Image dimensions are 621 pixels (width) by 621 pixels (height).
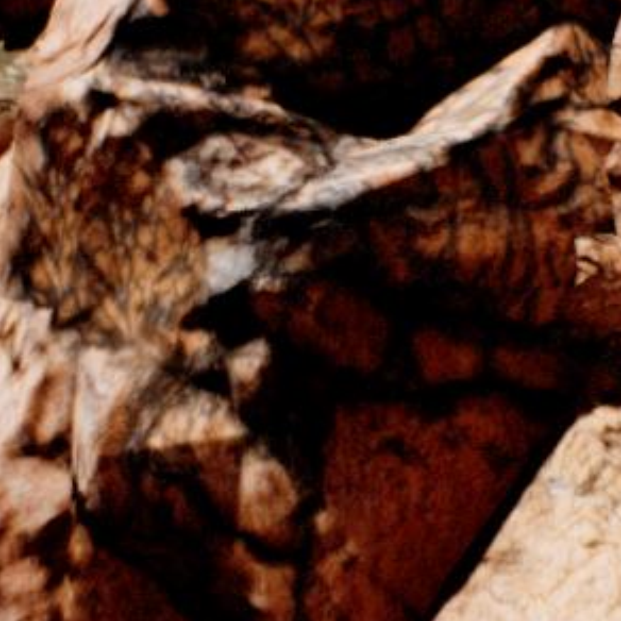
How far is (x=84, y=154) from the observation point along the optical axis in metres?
8.23

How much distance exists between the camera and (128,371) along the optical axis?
8.00m

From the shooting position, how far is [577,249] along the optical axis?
7920mm

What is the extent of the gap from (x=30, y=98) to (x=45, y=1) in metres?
17.0

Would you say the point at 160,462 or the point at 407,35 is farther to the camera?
the point at 407,35

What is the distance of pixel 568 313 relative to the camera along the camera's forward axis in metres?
8.02

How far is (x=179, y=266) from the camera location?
775 cm

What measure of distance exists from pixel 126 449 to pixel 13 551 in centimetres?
195

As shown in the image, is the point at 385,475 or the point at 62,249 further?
the point at 62,249

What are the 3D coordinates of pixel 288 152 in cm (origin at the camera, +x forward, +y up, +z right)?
(781, 187, -26)

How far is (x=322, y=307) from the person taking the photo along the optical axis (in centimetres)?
716

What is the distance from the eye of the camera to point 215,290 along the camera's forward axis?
7514mm

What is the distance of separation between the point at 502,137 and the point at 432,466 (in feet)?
12.5

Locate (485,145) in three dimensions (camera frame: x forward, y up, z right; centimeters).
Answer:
(761, 190, 199)

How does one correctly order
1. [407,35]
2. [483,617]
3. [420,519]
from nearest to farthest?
[483,617]
[420,519]
[407,35]

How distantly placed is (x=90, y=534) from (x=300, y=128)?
528 cm

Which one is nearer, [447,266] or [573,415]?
[447,266]

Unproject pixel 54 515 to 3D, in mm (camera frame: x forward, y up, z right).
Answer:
(8203, -2373, -3015)

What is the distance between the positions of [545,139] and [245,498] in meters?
5.33

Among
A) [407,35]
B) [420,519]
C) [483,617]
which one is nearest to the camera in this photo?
[483,617]

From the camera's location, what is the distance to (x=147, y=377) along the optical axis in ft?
25.9

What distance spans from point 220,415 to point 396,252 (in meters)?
2.60

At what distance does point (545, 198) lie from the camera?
7.83 meters
